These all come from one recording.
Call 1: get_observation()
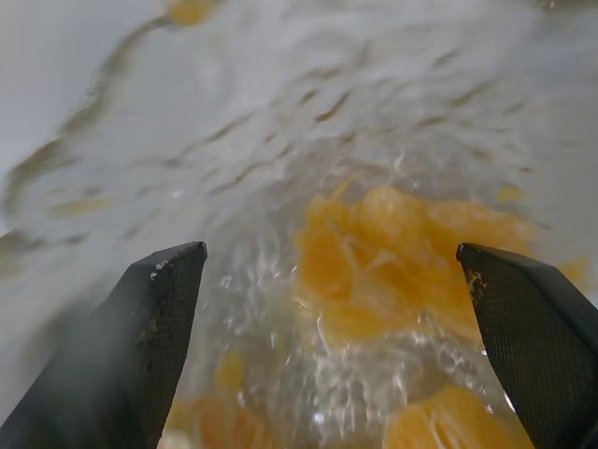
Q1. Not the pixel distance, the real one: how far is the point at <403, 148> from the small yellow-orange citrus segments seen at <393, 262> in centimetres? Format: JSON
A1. {"value_cm": 4.4}

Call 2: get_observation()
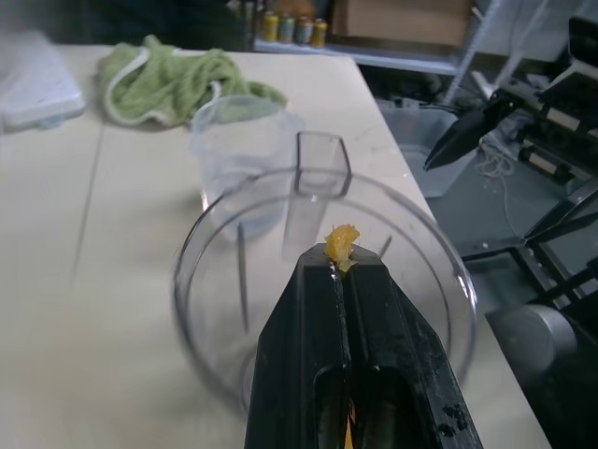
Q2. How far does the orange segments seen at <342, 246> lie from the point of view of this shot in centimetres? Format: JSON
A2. {"value_cm": 8.2}

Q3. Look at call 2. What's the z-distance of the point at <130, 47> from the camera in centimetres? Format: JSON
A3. {"value_cm": 49.6}

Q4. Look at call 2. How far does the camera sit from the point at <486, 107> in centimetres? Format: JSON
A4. {"value_cm": 27.0}

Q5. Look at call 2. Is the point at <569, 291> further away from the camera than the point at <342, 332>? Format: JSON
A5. {"value": true}

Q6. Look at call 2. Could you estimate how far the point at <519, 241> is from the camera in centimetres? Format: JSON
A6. {"value_cm": 110.6}

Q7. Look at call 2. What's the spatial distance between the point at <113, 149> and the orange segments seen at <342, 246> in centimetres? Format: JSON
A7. {"value_cm": 41.7}

